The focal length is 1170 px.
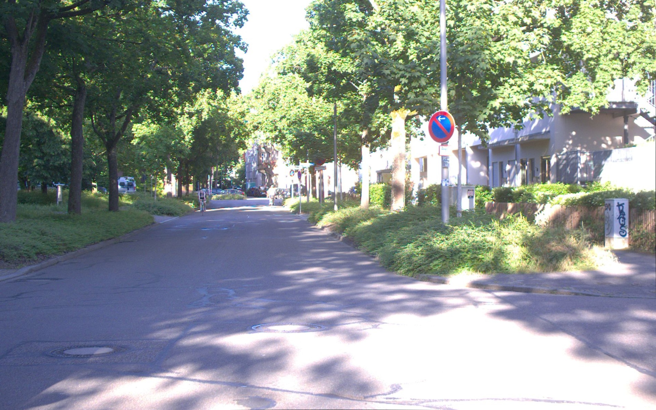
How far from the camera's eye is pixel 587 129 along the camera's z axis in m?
46.1

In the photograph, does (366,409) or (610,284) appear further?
(610,284)

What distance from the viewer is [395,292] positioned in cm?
1575

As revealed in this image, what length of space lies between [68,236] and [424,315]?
15.6m

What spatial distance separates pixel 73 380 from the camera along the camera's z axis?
29.8 feet

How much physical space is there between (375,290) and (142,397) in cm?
790

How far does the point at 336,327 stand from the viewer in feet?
39.4

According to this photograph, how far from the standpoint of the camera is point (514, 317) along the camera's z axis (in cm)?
1268

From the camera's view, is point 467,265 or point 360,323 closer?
point 360,323

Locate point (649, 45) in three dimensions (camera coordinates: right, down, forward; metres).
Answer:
(9.05, -4.33, 32.78)

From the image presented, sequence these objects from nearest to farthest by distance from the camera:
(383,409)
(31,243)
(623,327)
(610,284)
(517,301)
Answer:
1. (383,409)
2. (623,327)
3. (517,301)
4. (610,284)
5. (31,243)

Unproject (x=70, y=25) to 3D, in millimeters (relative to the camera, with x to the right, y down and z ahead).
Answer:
(-6277, -4297, 28804)

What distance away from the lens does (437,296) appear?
15291 mm

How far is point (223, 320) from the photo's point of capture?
41.3 feet

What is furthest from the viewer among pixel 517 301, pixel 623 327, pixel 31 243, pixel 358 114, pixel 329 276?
pixel 358 114

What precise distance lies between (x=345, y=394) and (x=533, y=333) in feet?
11.6

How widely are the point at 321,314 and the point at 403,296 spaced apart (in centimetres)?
219

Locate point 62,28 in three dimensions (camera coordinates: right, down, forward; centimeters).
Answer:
(-656, -427, 2913)

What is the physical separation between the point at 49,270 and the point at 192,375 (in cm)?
1259

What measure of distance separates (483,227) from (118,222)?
18.2 metres

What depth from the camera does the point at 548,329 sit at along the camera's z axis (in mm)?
11700

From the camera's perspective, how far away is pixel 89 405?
798cm

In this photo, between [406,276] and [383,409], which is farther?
[406,276]
